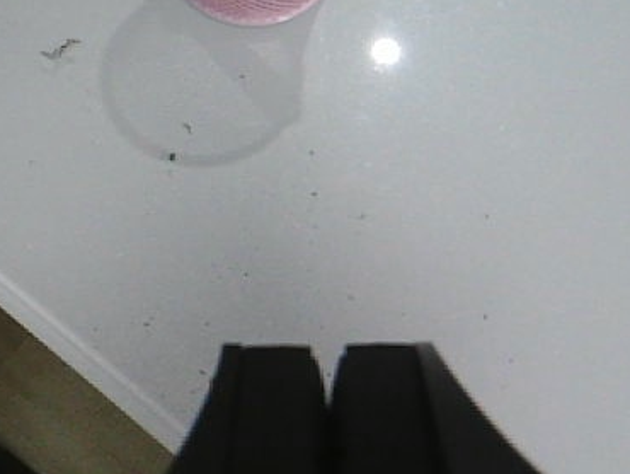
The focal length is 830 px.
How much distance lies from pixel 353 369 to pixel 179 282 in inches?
9.82

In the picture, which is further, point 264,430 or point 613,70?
point 613,70

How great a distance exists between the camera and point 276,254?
359 millimetres

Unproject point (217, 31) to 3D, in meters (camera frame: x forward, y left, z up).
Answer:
(0.394, 0.047, 0.098)

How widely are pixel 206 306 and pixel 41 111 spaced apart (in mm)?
118

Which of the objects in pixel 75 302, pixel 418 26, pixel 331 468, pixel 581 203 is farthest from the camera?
pixel 418 26

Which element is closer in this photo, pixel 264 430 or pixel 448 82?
pixel 264 430

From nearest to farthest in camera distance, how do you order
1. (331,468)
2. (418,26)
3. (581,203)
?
(331,468) → (581,203) → (418,26)

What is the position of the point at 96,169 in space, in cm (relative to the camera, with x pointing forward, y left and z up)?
(36.7, 9.6, 3.0)

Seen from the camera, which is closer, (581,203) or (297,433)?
(297,433)

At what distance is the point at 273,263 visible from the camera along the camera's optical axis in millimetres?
357

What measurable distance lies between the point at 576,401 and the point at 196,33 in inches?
9.28

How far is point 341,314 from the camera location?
1.154 feet

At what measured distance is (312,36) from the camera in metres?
0.396

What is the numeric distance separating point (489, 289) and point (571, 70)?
0.392ft

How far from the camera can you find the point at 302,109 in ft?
1.255

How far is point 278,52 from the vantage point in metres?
0.392

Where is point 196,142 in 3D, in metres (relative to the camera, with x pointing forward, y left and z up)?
(0.374, 0.053, 0.043)

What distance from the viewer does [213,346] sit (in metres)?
0.344

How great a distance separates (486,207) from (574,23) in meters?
0.111

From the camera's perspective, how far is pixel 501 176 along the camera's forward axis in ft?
1.236

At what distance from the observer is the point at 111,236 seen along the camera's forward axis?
35.7 cm

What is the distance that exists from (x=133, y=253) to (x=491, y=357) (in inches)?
6.15
